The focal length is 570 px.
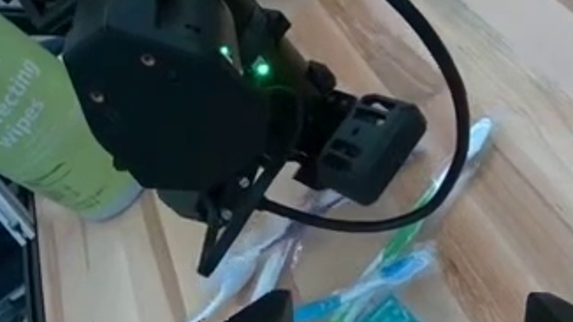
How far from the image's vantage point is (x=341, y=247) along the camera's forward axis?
390mm

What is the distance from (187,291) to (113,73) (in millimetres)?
272

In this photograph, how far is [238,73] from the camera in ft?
0.723

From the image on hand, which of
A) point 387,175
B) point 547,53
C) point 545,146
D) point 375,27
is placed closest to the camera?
point 387,175

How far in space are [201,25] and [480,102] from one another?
232 millimetres

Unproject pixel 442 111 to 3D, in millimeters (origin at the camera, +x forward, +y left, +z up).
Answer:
(402, -111, 35)

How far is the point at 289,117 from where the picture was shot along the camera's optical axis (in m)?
0.300

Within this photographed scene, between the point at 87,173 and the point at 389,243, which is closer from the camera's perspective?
the point at 389,243

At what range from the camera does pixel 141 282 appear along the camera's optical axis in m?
0.483

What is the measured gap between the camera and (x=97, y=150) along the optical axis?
0.508 m

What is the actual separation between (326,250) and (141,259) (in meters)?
0.183

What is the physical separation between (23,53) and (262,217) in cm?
21.7

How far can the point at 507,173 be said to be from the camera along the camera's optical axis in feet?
1.141

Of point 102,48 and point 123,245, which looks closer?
point 102,48

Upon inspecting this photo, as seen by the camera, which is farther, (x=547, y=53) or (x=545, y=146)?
(x=547, y=53)

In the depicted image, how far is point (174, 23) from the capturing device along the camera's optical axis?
0.718 feet

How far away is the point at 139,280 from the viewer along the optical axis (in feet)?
1.595

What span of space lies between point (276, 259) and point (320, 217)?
0.178 feet

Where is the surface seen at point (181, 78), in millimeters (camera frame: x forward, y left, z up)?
(214, 37, 29)

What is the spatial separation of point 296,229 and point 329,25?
200mm

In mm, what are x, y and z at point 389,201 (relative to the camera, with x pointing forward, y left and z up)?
(386, -71, -28)

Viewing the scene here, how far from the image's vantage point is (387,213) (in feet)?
1.254

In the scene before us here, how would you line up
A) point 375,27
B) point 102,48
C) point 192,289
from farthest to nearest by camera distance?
point 375,27 > point 192,289 > point 102,48
